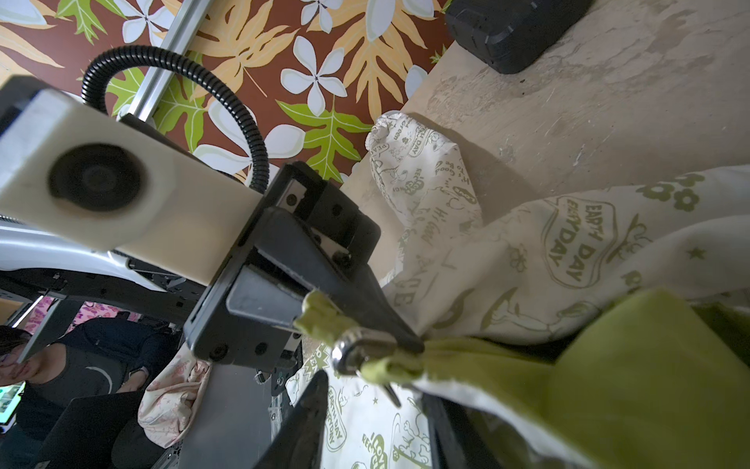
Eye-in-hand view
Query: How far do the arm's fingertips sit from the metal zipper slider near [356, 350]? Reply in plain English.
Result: 2.9 cm in a straight line.
